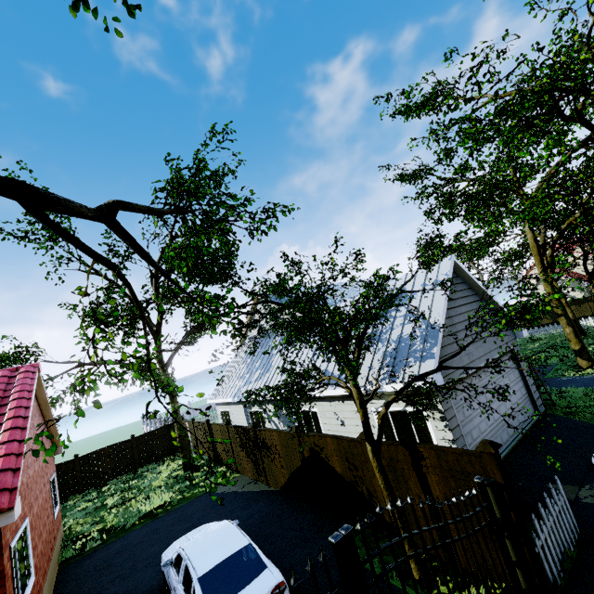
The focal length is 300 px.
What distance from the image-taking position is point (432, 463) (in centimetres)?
616

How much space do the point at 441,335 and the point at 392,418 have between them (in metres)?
3.04

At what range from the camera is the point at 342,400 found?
35.7 ft

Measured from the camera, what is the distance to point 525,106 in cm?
845

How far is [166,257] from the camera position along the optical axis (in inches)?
277

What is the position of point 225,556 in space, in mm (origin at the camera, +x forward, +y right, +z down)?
(6117, -1462, 5343)

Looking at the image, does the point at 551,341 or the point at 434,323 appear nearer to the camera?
the point at 434,323

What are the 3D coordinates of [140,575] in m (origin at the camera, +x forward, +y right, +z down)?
(8.64, -4.55, 8.11)

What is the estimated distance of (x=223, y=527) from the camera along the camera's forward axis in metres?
7.09

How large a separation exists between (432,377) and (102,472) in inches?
896

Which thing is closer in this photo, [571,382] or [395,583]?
[395,583]

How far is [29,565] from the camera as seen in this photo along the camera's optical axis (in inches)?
280

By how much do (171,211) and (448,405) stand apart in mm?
8082

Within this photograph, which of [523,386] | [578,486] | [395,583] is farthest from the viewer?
[523,386]

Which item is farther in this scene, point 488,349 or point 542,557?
point 488,349

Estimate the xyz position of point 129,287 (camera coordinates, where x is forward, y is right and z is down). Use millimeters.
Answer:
(3715, -2095, -122)

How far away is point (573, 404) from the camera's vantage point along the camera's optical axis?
11.9 meters

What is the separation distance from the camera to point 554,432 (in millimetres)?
9359

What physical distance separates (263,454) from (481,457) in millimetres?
9296

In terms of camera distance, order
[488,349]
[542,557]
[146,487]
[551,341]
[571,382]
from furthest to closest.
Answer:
[551,341], [146,487], [571,382], [488,349], [542,557]

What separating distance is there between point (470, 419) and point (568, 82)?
9.86 metres

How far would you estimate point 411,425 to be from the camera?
28.5 feet

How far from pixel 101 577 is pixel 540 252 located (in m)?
23.6
